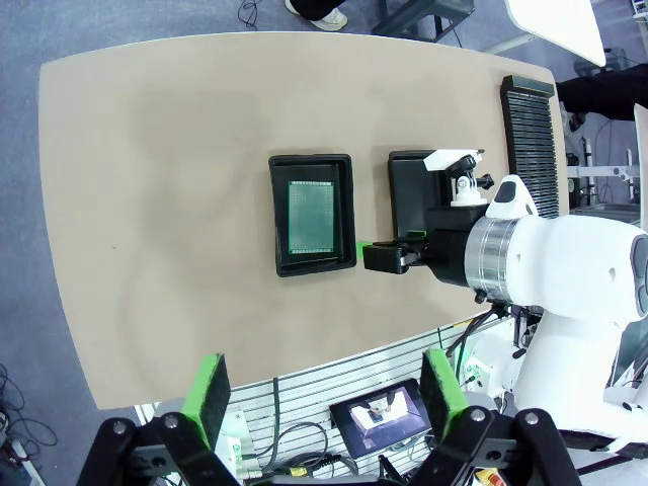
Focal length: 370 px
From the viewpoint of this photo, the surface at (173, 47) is 49.0 centimetres away.
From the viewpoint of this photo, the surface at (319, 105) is 58.9 centimetres away.
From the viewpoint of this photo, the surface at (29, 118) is 105.9 centimetres away.
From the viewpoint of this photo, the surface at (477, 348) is 94.5 centimetres away.
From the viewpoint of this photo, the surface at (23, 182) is 109.6 centimetres away.
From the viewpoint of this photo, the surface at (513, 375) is 81.6 centimetres away.
